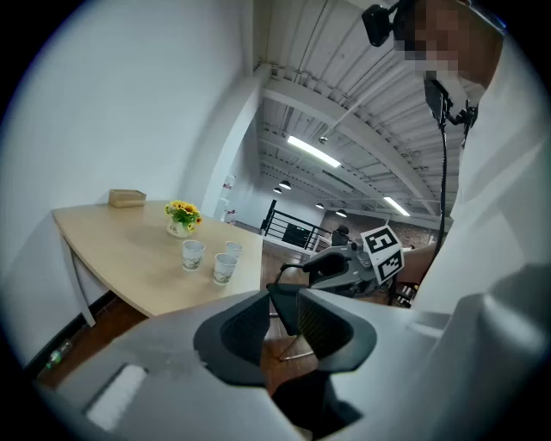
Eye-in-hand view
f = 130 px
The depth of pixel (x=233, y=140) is 1396mm.
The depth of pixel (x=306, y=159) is 3282mm.
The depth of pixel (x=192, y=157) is 1122mm.
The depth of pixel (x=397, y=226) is 3247mm.
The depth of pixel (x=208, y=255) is 524mm.
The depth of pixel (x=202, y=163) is 1246mm.
